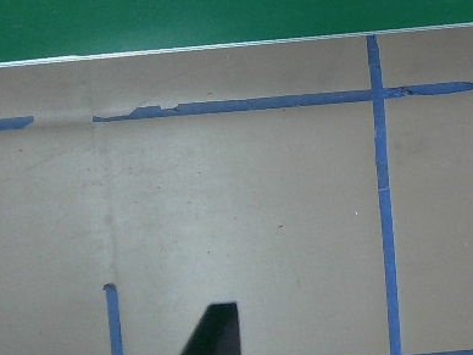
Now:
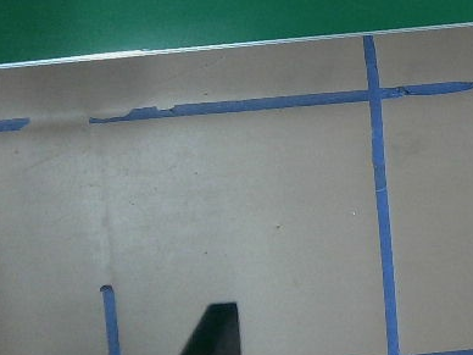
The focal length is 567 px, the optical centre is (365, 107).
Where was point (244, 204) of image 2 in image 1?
[247, 203]
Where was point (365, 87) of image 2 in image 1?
[368, 86]
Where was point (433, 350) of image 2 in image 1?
[435, 350]
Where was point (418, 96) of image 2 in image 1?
[421, 96]
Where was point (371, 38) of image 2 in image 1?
[373, 38]
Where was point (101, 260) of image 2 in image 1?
[104, 258]
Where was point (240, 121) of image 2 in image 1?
[243, 120]
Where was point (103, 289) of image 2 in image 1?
[105, 288]
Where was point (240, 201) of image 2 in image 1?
[243, 200]
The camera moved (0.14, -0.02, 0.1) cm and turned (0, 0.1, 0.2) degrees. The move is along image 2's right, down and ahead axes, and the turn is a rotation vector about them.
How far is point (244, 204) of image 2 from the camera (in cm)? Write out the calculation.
In image 1: (247, 203)
Lens distortion: small
Corrected for the turn = (247, 203) rotated by (0, -0.1, -0.2) degrees = (246, 203)
Parallax in x = 246 - 244 = 2 px, too small to triangulate
Depth ≈ 50.4 cm
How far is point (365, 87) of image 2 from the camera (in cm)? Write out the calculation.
In image 1: (368, 86)
Lens distortion: small
Corrected for the turn = (368, 86) rotated by (0, -0.1, -0.2) degrees = (367, 86)
Parallax in x = 367 - 365 = 2 px, too small to triangulate
Depth ≈ 50.2 cm
